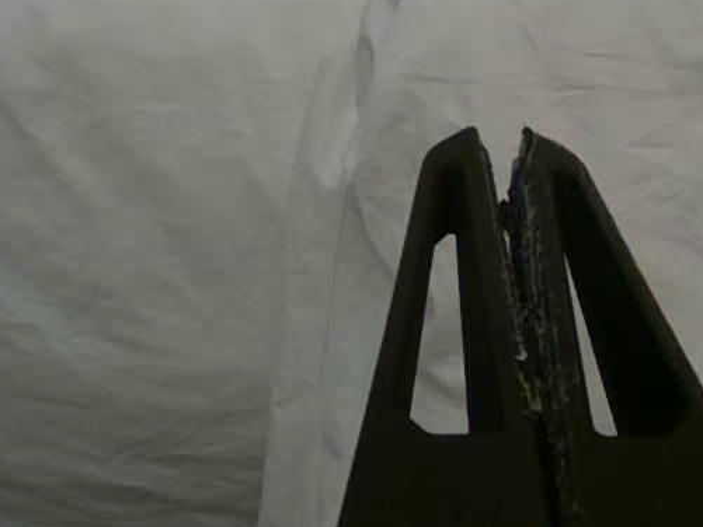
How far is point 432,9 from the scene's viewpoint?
1.395ft

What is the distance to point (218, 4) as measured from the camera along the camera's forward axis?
50.6cm

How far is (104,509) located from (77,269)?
0.593ft

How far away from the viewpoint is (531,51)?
0.41m

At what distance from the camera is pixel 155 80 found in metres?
0.51

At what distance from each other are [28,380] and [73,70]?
7.93 inches

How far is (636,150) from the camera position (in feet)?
1.34

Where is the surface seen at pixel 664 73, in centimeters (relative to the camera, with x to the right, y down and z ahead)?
(14.6, -8.9, 40.8)

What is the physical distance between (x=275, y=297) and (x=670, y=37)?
25.8 centimetres

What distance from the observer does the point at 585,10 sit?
0.41 metres

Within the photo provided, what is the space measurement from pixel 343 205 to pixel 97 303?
0.18 metres

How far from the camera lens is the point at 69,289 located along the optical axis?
56.5cm

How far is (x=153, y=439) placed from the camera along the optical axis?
0.59 meters

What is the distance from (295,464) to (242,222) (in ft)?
0.46

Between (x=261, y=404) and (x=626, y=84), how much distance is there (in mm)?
289

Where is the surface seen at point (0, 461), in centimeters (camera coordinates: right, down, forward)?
(-23.1, 13.0, 63.7)

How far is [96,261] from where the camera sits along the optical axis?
1.819 ft

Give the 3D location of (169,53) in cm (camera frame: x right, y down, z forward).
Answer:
(-10.0, -11.7, 50.9)
